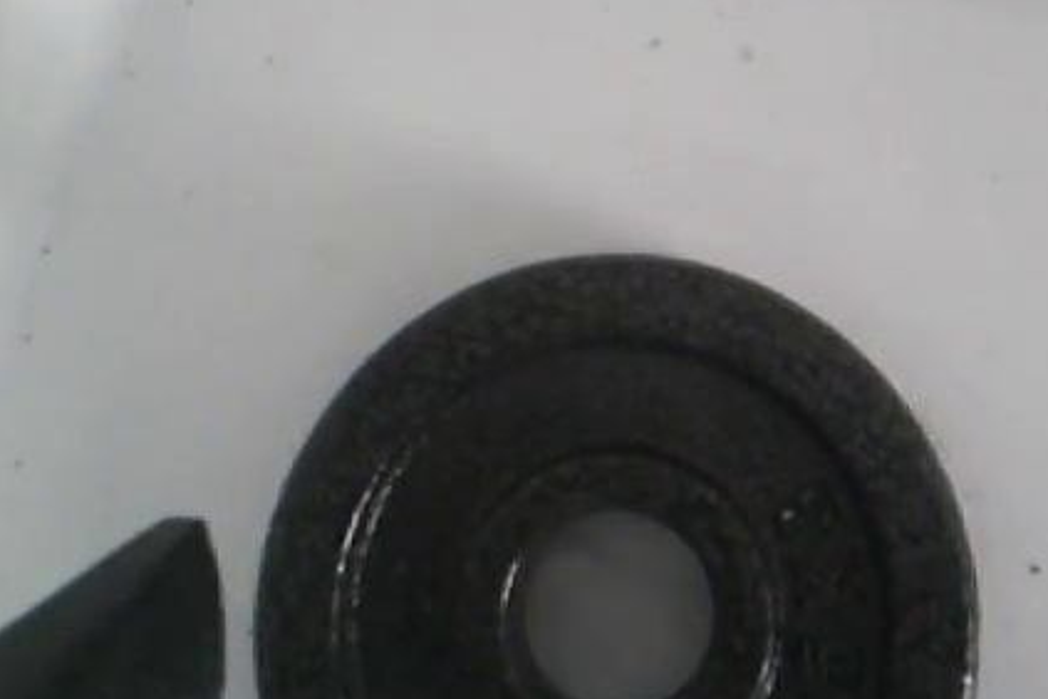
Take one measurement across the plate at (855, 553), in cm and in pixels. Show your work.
Actual span ≈ 8.8 cm
Edge pixels: (258, 589), (974, 589)
Apparent span = 974 - 258 = 716 px
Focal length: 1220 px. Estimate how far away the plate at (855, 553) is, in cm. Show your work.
Depth = focal length · actual span / apparent span = 1220 · 8.8 / 716 = 15.0 cm
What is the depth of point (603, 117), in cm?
17.8
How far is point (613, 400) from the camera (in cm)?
15.3
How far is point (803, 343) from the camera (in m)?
0.148
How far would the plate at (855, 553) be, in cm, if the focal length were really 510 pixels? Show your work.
Depth = focal length · actual span / apparent span = 510 · 8.8 / 716 = 6.3 cm
